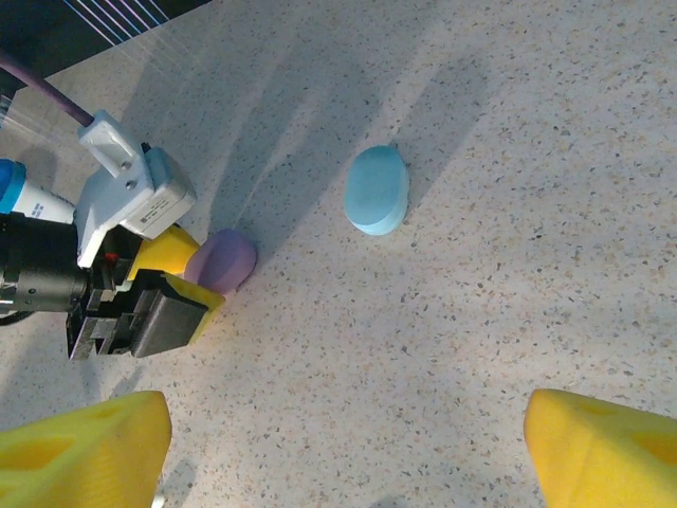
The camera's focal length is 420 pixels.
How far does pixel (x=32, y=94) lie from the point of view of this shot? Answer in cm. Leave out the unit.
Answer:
66.5
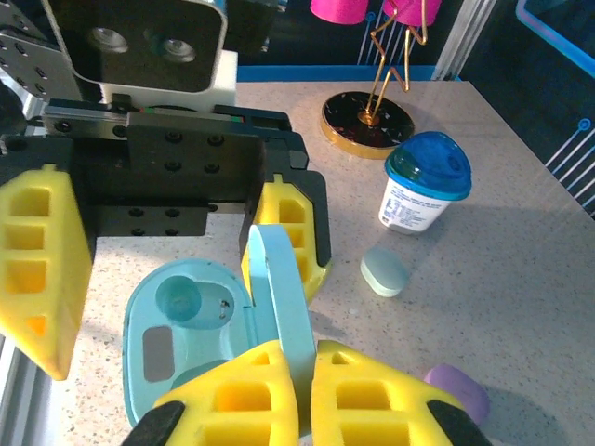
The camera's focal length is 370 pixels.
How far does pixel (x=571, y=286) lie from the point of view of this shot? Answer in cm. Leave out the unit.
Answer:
46.0
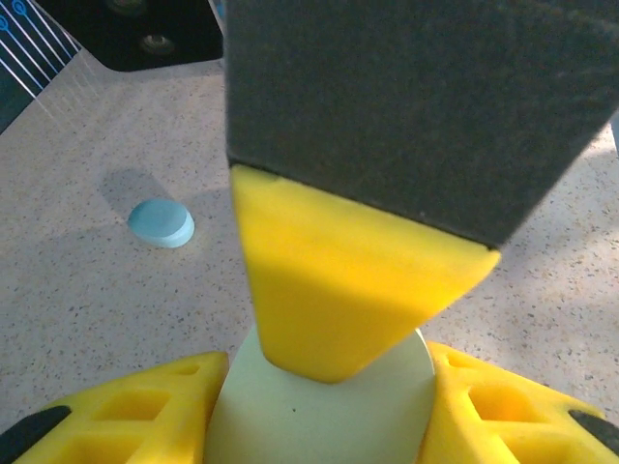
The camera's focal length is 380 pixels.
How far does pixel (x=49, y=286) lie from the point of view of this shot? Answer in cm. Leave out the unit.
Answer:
34.5
